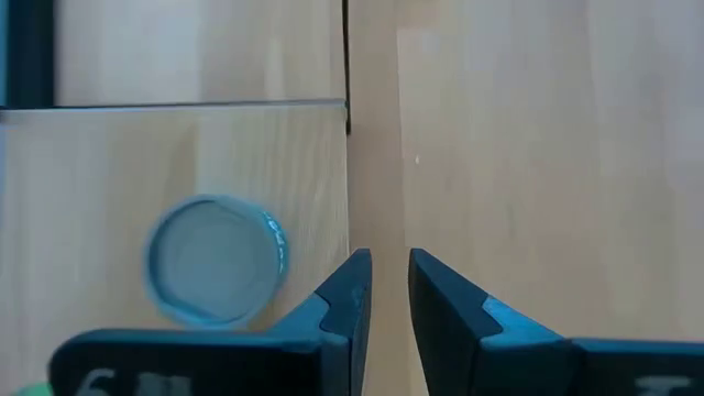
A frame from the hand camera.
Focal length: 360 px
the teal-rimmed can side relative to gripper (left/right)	Left.
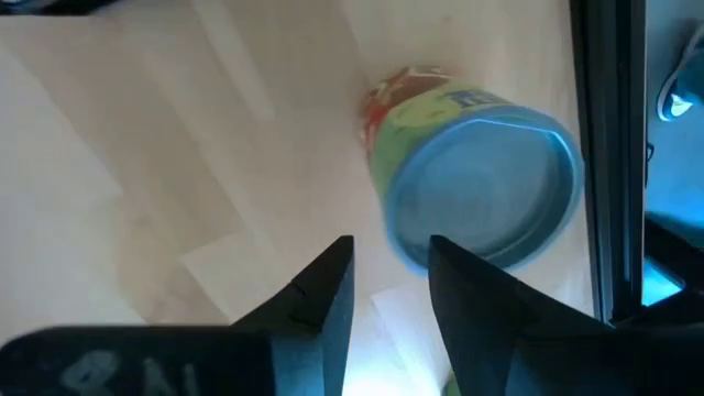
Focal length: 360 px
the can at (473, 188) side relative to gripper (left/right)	Right.
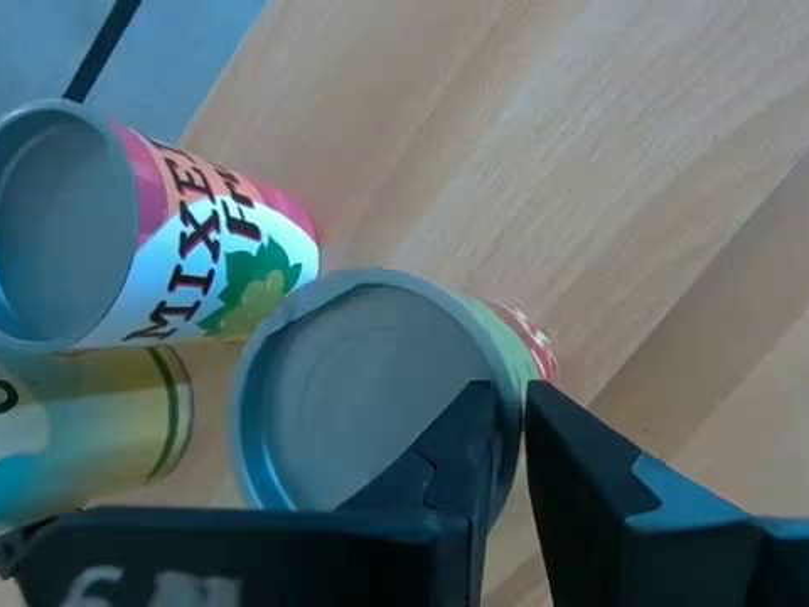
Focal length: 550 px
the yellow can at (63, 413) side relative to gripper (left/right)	Left.
